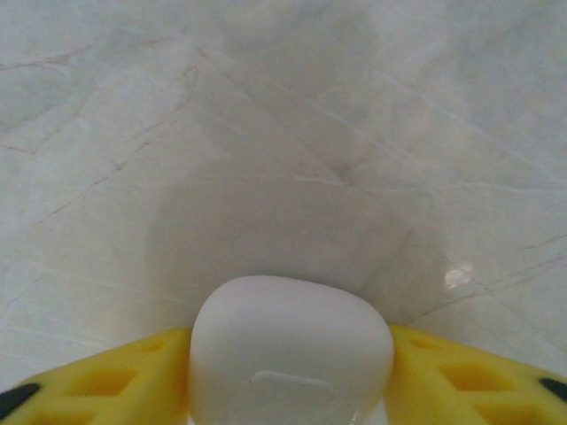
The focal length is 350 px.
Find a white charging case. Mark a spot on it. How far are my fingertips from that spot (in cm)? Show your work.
Where the fingertips would meet: pixel (284, 344), depth ~ 9.3 cm
White charging case: pixel (288, 351), depth ~ 6.9 cm
Forward = object depth - fingertip depth = 6.9 - 9.3 = -2.4 cm
Right of the fingertips ~ 0.0 cm
Down from the fingertips ~ -0.8 cm
Straight-line distance = sqrt(forward**2 + right**2 + down**2) = sqrt((-2.4)**2 + 0.0**2 + (-0.8)**2) = 2.5 cm
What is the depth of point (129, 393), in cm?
6.0
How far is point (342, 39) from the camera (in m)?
0.066
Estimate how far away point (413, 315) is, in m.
0.089
